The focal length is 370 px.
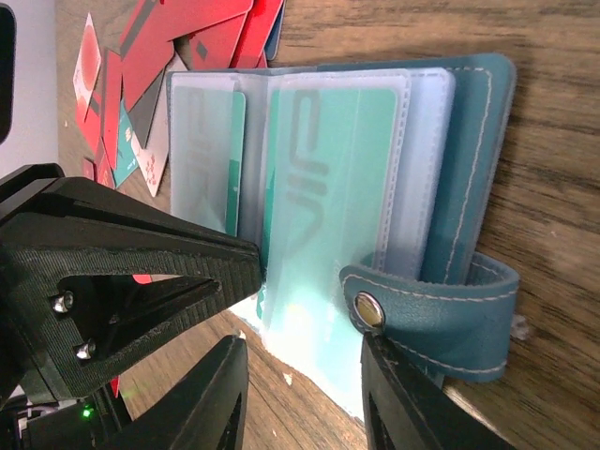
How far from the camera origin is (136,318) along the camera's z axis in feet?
0.462

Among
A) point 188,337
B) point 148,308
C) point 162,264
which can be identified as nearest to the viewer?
point 162,264

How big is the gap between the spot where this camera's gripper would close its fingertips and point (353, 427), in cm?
4.4

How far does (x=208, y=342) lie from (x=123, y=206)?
3.78 inches

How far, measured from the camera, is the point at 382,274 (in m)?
0.085

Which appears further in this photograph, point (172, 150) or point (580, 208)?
point (172, 150)

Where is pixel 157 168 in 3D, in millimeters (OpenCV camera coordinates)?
(-87, -35, 224)

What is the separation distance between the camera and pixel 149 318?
137 millimetres

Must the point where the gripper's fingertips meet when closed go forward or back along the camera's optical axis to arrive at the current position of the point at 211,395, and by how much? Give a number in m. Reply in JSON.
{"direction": "back", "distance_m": 0.028}

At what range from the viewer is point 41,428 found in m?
0.354

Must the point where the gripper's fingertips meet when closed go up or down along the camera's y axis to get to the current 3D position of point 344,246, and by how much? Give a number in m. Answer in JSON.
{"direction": "up", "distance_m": 0.029}

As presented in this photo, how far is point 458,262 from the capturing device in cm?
8.2

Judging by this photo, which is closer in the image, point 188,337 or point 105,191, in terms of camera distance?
point 105,191

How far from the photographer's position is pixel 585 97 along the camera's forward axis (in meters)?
0.068

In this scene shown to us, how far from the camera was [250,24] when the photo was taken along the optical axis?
0.456 ft

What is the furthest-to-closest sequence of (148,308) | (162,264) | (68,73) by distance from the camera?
(68,73) > (148,308) > (162,264)

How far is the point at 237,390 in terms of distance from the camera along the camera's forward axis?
93mm

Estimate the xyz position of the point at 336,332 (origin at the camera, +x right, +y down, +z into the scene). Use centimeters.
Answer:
(1.1, 3.1, 10.7)

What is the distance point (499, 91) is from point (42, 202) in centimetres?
14.0

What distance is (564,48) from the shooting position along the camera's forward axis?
0.228ft

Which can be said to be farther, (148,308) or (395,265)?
(148,308)

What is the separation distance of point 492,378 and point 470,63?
67 millimetres

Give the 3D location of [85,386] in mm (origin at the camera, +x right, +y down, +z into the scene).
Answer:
(-75, 57, 127)

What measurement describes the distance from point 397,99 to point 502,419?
7.8 centimetres

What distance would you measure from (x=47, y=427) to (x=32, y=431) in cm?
1.2

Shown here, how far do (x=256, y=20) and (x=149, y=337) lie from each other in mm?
123

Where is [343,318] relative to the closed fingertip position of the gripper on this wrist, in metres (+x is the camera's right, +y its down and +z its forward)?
(0.011, -0.008, 0.008)
